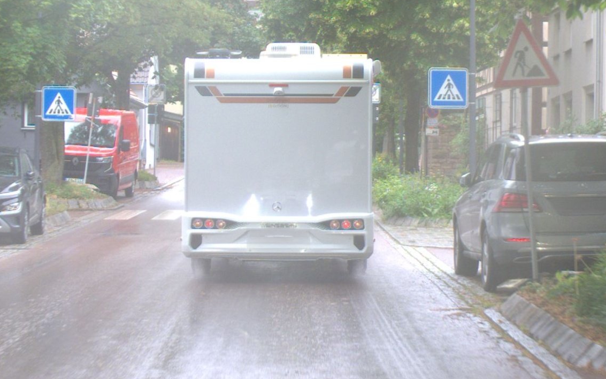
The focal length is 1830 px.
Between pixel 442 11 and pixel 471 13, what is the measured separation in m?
0.76

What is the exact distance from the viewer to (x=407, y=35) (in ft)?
151

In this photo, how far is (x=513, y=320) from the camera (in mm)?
17131

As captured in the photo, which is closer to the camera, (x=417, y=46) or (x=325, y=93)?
(x=325, y=93)

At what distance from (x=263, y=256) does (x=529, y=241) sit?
3201 millimetres

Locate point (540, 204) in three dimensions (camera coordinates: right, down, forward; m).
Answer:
(2.54, 0.16, 19.62)

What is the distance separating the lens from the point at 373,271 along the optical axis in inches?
831

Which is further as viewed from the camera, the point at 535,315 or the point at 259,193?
the point at 259,193

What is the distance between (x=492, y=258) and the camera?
65.1 feet

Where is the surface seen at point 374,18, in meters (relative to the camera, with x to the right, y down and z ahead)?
(1.87, -4.44, 47.92)

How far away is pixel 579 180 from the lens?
1942 cm

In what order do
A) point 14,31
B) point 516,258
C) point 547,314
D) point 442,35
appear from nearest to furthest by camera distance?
point 547,314, point 516,258, point 14,31, point 442,35

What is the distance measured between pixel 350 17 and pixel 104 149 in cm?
722

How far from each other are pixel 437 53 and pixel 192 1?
6.53 m

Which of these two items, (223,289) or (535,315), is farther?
(223,289)

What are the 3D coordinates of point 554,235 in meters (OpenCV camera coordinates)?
(2.68, 0.49, 19.53)

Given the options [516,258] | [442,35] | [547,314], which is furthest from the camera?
[442,35]

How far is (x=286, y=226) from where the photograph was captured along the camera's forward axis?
20925 millimetres

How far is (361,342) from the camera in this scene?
20902mm

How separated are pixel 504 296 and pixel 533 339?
4660 mm

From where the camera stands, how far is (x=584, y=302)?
16347mm

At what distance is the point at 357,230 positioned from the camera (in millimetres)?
20756

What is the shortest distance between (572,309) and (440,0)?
30.7 metres
